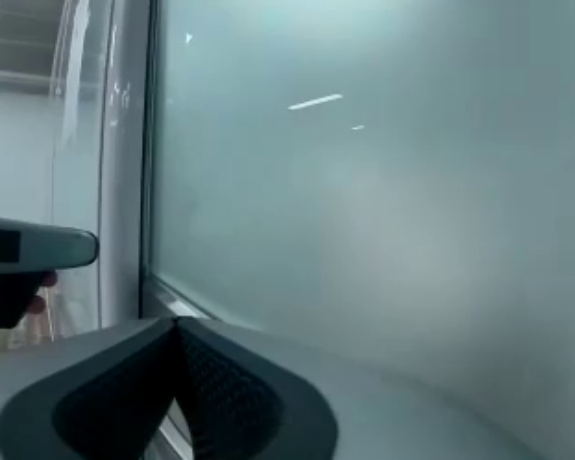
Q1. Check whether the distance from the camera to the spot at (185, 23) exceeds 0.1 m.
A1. Yes

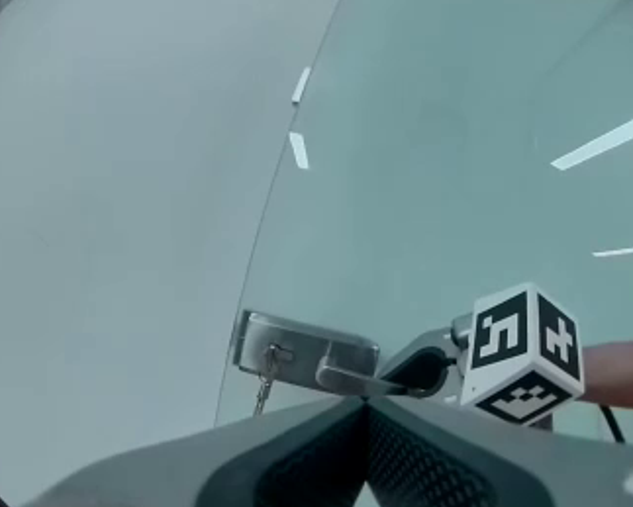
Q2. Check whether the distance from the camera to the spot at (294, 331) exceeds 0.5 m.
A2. No

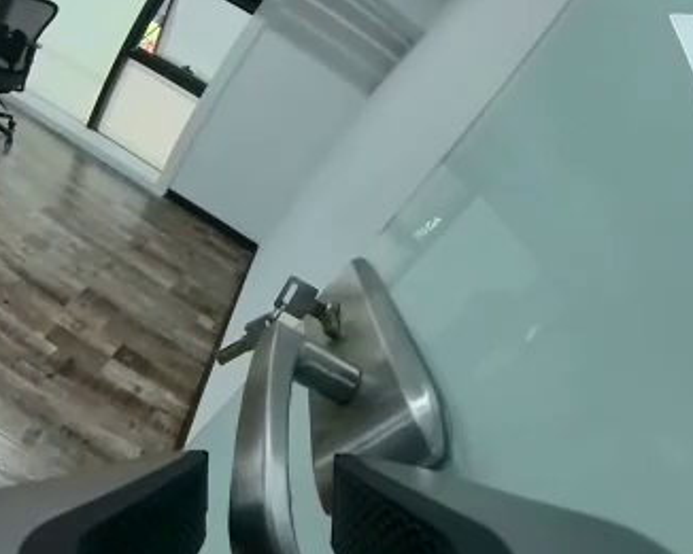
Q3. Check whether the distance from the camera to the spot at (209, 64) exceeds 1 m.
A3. Yes

